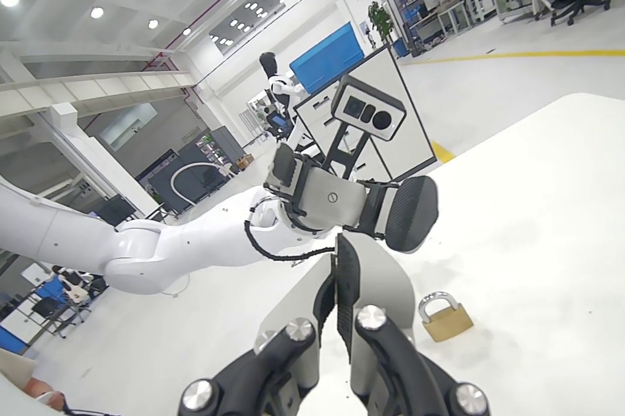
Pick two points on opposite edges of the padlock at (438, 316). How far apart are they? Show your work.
Physical size ≈ 4.3 cm
Edge pixels: (423, 326), (460, 304)
Size in pixels = √((460 - 423)² + (326 - 304)²) = 43 px
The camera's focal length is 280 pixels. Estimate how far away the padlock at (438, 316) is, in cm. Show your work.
Distance from the camera = focal length × physical size / size in pixels = 280 × 4.3 / 43 = 28.0 cm
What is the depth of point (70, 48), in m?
3.951
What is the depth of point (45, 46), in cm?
357.0
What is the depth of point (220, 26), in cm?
584.0
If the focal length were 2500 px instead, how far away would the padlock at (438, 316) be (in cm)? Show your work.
Distance from the camera = focal length × physical size / size in pixels = 2500 × 4.3 / 43 = 250.0 cm
